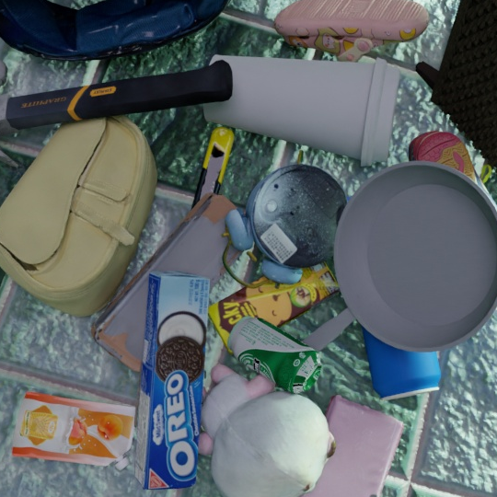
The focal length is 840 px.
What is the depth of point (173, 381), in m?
0.877
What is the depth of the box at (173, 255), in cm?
95.8
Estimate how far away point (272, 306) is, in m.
0.977
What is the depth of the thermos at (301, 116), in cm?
101.6
